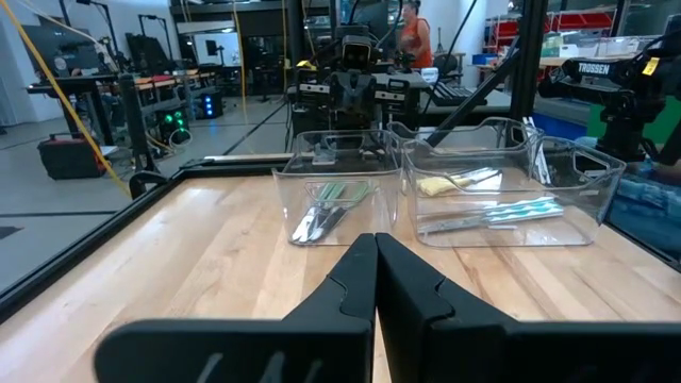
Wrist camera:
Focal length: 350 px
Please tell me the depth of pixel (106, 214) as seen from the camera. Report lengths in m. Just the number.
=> 2.655
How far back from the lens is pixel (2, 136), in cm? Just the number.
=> 460.5
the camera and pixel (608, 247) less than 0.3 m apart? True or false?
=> false
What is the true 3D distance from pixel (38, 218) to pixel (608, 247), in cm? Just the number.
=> 346.8
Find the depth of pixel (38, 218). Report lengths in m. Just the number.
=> 2.627
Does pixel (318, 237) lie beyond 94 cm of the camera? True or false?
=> false
